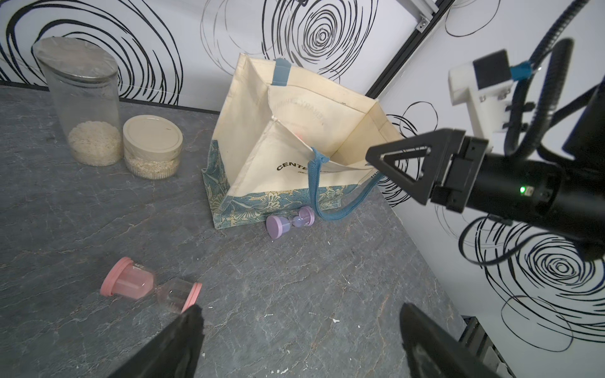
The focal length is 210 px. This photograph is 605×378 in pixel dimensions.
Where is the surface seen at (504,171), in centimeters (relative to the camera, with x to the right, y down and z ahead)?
(18.7, -1.7, 19.3)

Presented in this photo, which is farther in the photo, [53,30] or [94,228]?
[53,30]

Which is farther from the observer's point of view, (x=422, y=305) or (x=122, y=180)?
(x=422, y=305)

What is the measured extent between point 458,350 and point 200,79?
0.60 metres

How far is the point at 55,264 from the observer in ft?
0.84

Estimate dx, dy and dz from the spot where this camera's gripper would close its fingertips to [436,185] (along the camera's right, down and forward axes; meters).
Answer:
(0.125, -0.055, 0.099)

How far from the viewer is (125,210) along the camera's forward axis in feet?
1.06

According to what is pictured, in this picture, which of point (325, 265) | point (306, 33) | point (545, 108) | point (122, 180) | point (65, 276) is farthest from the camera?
point (306, 33)

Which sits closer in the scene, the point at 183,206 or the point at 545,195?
the point at 545,195

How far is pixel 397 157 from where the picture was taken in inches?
8.94

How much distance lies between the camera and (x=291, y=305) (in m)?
0.37

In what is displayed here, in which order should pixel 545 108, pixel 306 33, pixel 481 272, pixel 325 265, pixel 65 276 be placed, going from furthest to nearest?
pixel 481 272, pixel 306 33, pixel 325 265, pixel 65 276, pixel 545 108

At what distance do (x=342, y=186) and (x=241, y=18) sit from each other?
40.3 cm

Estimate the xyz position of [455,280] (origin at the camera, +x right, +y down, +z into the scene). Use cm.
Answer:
(47.5, 25.8, 64.7)

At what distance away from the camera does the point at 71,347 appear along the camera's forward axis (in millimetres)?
227

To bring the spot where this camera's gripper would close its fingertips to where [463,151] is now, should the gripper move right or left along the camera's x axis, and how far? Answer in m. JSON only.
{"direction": "right", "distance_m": 0.148}

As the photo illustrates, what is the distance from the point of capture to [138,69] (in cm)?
43.8

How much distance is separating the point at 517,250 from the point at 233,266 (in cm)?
67.4

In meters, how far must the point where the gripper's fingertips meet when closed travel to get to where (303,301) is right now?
0.32

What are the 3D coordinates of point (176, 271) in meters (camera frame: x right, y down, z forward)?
(-0.184, 0.112, 0.314)

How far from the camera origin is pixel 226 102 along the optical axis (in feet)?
1.03

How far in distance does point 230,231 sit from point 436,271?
26.21 inches

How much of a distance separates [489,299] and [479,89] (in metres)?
0.64

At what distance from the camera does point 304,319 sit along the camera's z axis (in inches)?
14.51

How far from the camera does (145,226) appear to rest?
32.6 cm

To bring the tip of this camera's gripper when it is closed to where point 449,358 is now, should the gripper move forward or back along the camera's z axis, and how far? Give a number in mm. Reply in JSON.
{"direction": "back", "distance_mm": 32}

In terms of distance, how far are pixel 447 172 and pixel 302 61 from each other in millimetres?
522
